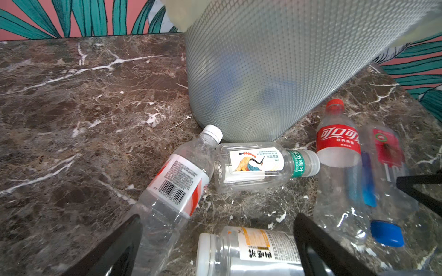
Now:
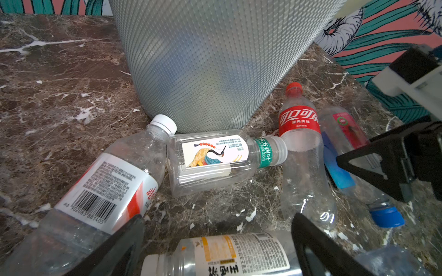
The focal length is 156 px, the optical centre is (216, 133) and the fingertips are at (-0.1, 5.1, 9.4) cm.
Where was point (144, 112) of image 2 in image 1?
[195, 120]
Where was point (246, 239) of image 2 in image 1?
[277, 235]
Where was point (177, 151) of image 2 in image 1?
[224, 156]
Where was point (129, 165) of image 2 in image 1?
[192, 164]
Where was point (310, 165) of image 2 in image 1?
[345, 180]
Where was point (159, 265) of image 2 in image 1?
[211, 241]
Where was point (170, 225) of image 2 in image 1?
[214, 214]
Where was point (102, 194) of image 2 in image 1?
[176, 184]
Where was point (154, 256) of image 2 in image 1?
[207, 235]
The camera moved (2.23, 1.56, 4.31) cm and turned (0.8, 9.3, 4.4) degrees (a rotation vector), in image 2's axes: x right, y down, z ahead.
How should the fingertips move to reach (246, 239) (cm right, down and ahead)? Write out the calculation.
In image 1: (277, 235)
Lens distortion: small
Without the rotation = (277, 235) rotated by (-0.8, -9.3, -4.4) degrees = (257, 229)
Shift in x = 257 - 246 = 11 px
Pixels from centre = 257 - 216 = 41 px
Depth = (focal length × move right - pixels from centre × move ahead) / shift = (156 × 2.23 - 41 × 4.31) / 11 = (347.88 - 176.71) / 11 = 171.17 / 11 = 15.6 cm
Right of the camera ≈ 3.0 cm
Down from the camera ≈ 10.1 cm
From the fingertips = (right, down, depth) - fingertips = (3.0, 10.1, 15.6) - (-0.1, 5.1, 9.4) = (3.1, 5.0, 6.2) cm
Between the fingers? no
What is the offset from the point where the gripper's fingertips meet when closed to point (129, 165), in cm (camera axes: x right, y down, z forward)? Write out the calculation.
In image 1: (192, 164)
Lens distortion: small
Without the rotation = (192, 164) rotated by (-0.8, -9.3, -4.4) degrees = (168, 170)
Shift in x = 168 - 129 = 39 px
Pixels from centre = 168 - 216 = -48 px
Depth = (focal length × move right - pixels from centre × move ahead) / shift = (156 × 2.23 - (-48) × 4.31) / 39 = (347.88 - (-206.88)) / 39 = 554.76 / 39 = 14.2 cm
Right of the camera = (x - centre x) × depth / focal length = (129 - 216) × 14.2 / 156 = -7.9 cm
Down from the camera = (y - centre y) × depth / focal length = (165 - 133) × 14.2 / 156 = 2.9 cm
From the fingertips = (right, down, depth) - fingertips = (-7.9, 2.9, 14.2) - (-0.1, 5.1, 9.4) = (-7.8, -2.2, 4.8) cm
Between the fingers? no
